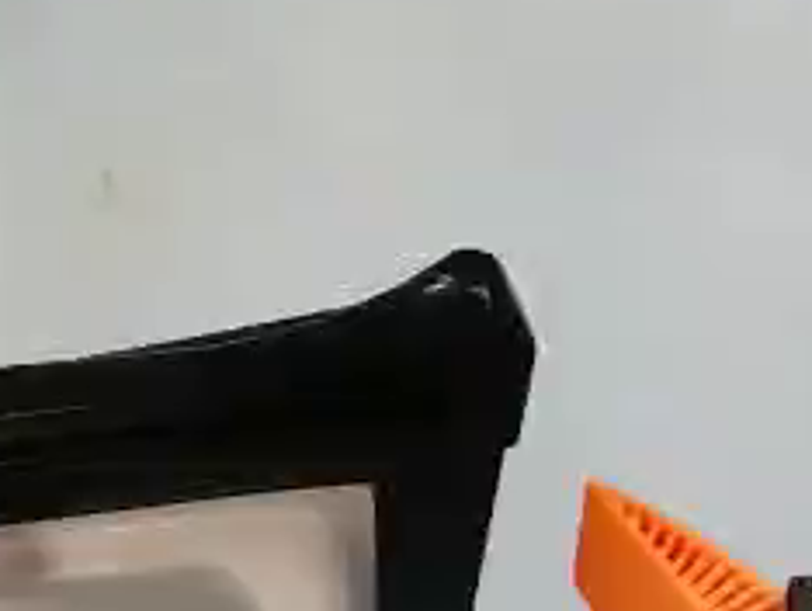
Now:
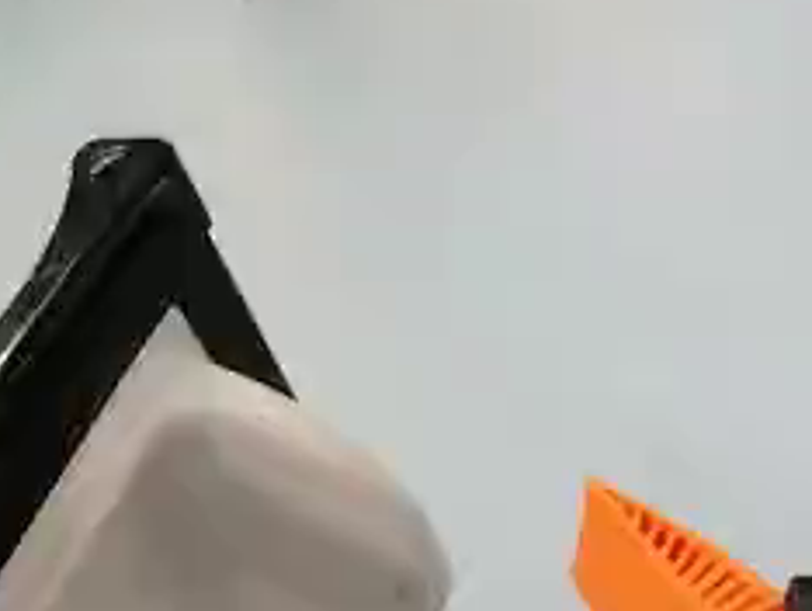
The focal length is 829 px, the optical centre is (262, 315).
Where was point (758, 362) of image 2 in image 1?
[636, 408]
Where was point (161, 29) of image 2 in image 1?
out of view
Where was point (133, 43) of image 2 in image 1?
out of view
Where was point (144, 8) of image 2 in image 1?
out of view
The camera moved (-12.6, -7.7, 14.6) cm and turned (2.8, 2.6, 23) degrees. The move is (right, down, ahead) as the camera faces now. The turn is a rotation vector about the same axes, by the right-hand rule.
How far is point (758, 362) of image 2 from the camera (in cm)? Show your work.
Match in image 1: (636, 408)
Lens distortion: small
With the camera's turn undone = (636, 408) rotated by (-2.8, -2.6, -23) degrees = (608, 302)
Disparity in x = 608 - 758 = -150 px
Pixels from centre = 608 - 262 = 346 px
Depth = (focal length * move right - pixels from centre * move ahead) / disparity = (829 * (-12.6) - 346 * 14.6) / (-150) = (-10445.4 - 5051.6) / (-150) = -15497 / (-150) = 103.3 cm
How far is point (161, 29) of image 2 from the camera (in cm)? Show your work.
Match in image 1: out of view, so can't triangulate
Depth ~ 224.5 cm
